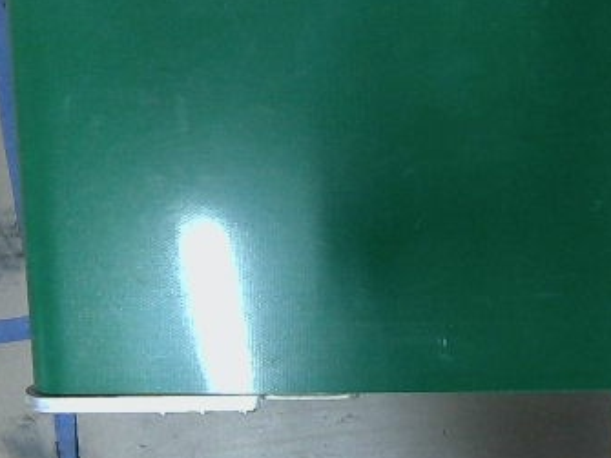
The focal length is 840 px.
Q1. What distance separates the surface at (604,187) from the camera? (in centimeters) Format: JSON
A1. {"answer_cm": 27.1}

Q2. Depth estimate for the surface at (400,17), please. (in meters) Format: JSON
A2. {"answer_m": 0.271}

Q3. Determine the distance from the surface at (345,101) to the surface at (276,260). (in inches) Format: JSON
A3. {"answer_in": 2.3}

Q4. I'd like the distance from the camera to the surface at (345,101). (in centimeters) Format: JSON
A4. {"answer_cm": 27.6}

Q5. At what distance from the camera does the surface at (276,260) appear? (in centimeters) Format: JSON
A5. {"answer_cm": 28.4}

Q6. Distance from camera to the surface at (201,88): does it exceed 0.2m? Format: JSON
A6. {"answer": true}

